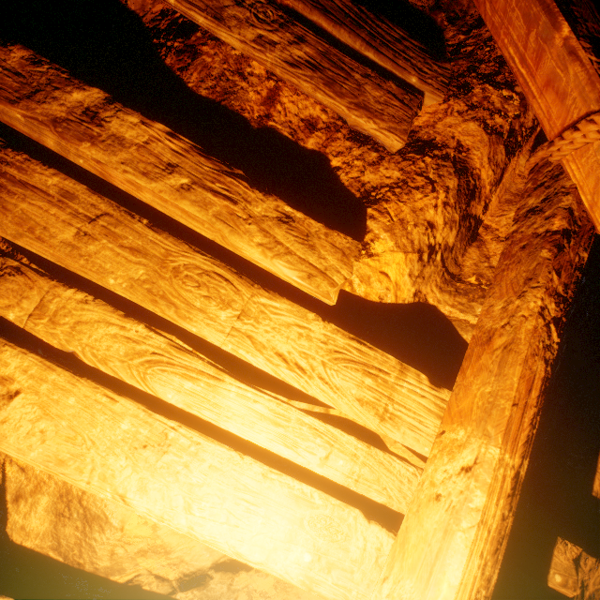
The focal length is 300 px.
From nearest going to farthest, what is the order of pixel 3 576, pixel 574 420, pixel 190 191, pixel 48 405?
pixel 48 405, pixel 190 191, pixel 3 576, pixel 574 420

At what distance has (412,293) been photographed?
4.21 ft

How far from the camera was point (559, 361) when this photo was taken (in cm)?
130

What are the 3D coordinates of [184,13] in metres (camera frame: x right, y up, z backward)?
(-0.43, 1.07, -1.13)

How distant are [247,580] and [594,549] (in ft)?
5.18

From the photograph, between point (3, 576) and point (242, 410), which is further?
point (3, 576)

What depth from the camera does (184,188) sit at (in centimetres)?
97

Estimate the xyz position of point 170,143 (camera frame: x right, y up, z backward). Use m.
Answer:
(-0.43, 0.51, -0.99)

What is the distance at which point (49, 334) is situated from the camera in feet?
2.79

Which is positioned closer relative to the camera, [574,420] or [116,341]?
[116,341]

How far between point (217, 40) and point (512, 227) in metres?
1.36

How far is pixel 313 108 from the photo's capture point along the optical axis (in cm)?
132

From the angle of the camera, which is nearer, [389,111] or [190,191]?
[190,191]

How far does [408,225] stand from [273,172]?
591 mm

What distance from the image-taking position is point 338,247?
3.43 feet

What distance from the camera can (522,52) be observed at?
961 mm

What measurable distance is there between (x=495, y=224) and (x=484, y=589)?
1303mm

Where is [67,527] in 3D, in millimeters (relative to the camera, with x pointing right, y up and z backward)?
(-890, -869, -1146)

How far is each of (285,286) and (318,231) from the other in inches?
10.6

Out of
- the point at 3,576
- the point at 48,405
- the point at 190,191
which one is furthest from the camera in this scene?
the point at 3,576

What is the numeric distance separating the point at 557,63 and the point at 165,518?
1.73m

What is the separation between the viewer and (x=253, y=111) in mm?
1236

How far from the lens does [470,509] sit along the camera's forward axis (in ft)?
2.33
